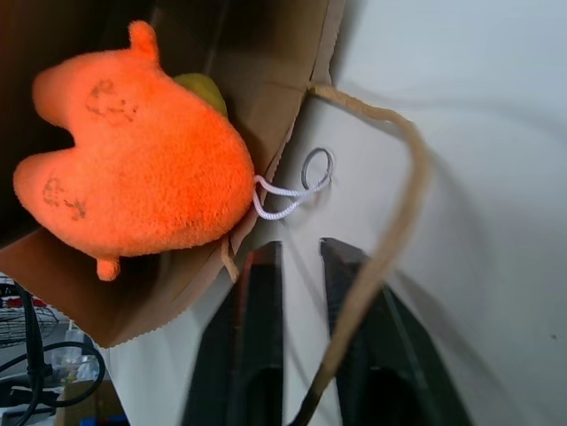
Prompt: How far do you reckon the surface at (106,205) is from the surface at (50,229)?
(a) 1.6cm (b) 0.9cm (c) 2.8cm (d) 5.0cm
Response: c

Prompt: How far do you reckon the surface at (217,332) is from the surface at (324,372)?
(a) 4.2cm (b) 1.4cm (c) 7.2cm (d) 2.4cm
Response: d

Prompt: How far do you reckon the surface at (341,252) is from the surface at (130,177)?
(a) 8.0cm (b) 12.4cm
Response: a

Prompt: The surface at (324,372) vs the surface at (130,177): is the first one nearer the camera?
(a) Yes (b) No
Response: a

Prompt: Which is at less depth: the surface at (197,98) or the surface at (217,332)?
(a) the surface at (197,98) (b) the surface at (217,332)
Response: b

